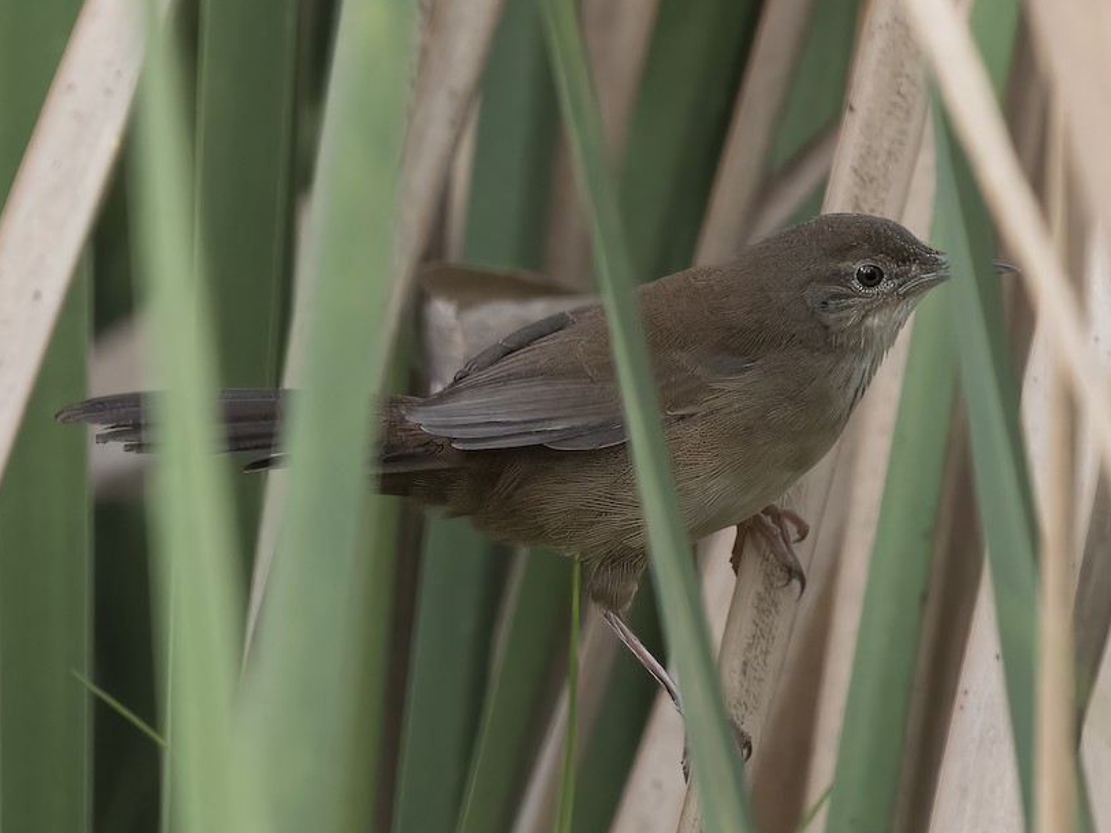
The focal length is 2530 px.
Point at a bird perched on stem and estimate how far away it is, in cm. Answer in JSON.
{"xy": [564, 402], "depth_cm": 42.9}
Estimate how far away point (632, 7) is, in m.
0.42
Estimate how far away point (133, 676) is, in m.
0.45
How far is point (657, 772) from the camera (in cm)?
40.3
